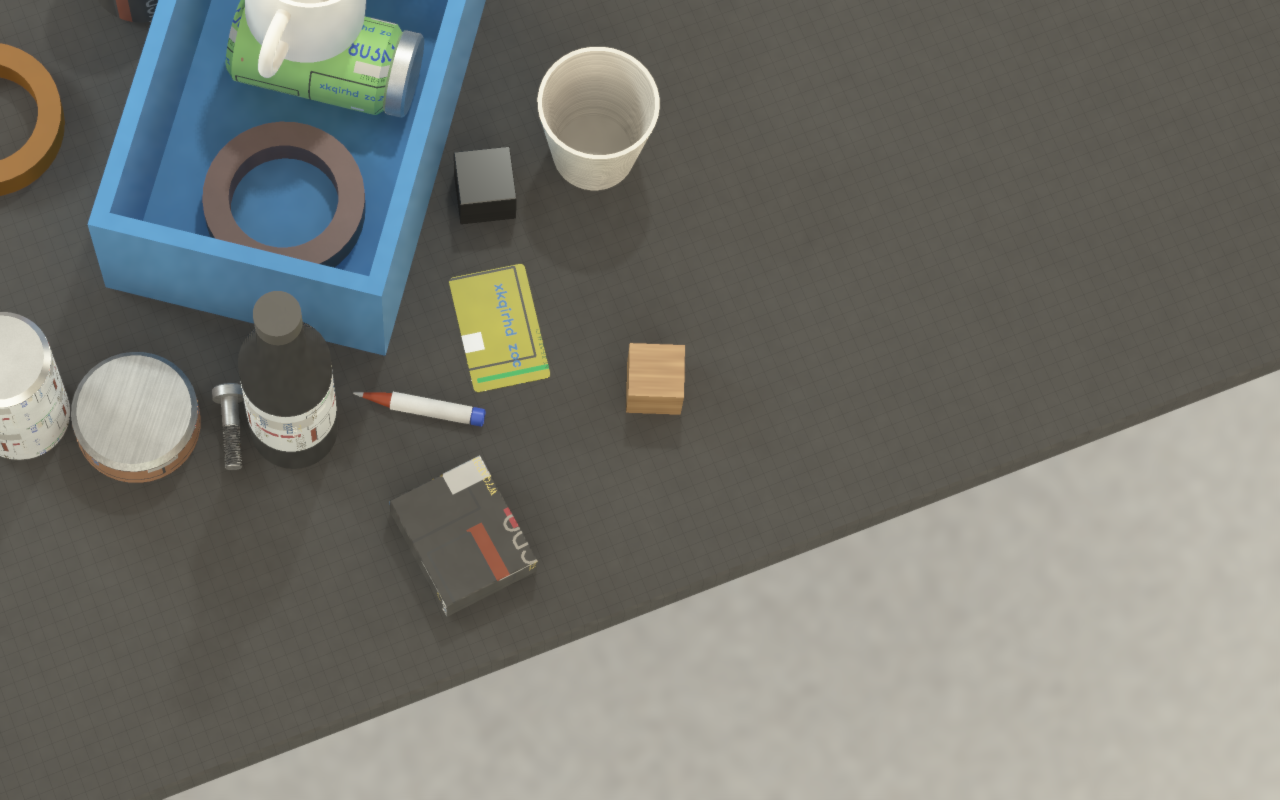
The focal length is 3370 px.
Please determine how far apart pixel 103,448 and the marker at pixel 427,407 are. Answer in m. Round it.
0.2m
In three-dimensional space, how far apart are the cube at pixel 655,378 and the mug at pixel 302,29 (m)? Round it.
0.3m
Estimate the camera's range to the card at pixel 499,328. Answer in m. Round it.
2.3m
I want to know how far the mug at pixel 302,29 is from the camera. Answer in m. Round it.
2.3m
Is the cube at pixel 655,378 nearer to the camera than pixel 1179,710, or the other way round?
the cube at pixel 655,378
